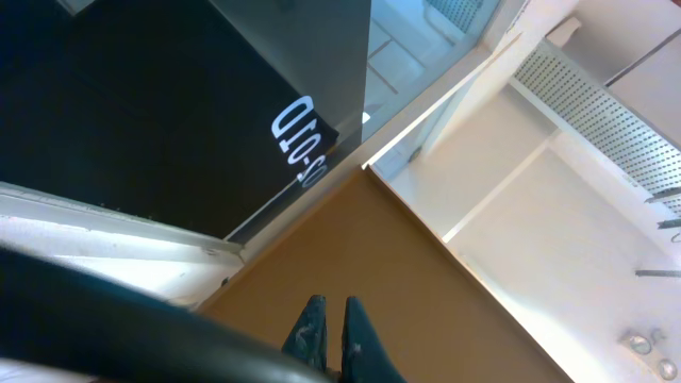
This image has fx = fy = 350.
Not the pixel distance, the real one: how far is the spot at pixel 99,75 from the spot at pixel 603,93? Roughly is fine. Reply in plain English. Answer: Around 186 centimeters.
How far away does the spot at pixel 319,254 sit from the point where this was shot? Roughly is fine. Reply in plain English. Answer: Close to 89 centimeters.
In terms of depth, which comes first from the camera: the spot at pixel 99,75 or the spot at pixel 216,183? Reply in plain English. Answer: Closer: the spot at pixel 99,75
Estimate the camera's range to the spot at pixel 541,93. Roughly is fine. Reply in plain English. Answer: Somewhere near 179 centimeters.
